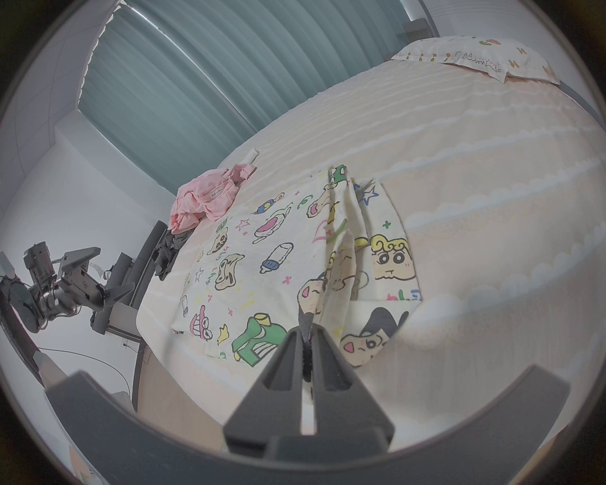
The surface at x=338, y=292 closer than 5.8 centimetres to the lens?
no
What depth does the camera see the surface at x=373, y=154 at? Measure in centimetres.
It's 19.9 centimetres away.
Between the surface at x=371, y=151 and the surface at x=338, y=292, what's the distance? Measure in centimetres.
About 20.7 centimetres, straight-line.
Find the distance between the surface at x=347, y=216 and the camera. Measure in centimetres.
Its depth is about 13.7 centimetres.
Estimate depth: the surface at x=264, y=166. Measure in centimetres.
Approximately 44.0 centimetres.
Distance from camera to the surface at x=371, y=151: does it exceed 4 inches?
yes
